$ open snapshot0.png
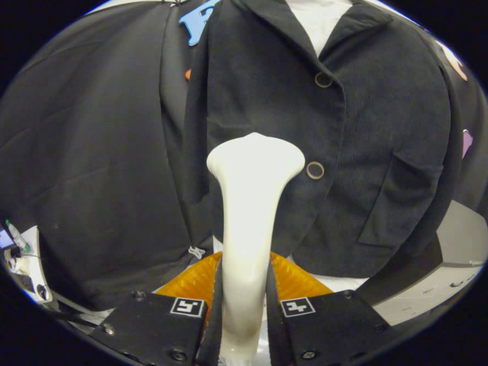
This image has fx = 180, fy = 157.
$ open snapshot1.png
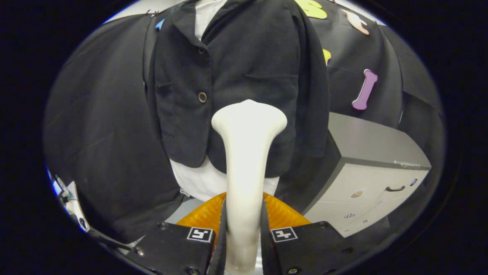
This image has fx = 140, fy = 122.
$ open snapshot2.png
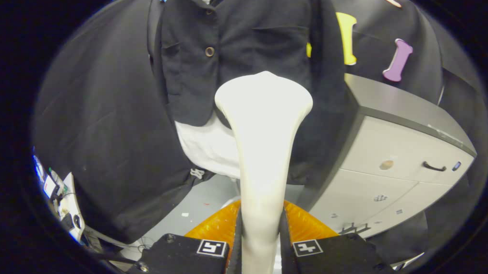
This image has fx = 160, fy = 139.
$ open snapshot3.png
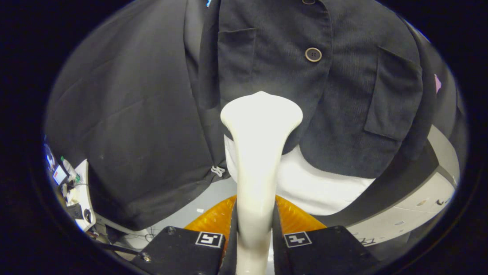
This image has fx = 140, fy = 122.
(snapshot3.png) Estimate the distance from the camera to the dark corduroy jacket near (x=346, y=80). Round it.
0.13 m

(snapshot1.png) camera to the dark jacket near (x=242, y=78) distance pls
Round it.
0.22 m

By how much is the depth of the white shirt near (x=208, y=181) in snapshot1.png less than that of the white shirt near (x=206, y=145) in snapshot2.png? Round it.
0.05 m

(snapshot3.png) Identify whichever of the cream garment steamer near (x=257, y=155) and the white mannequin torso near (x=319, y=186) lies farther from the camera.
the white mannequin torso

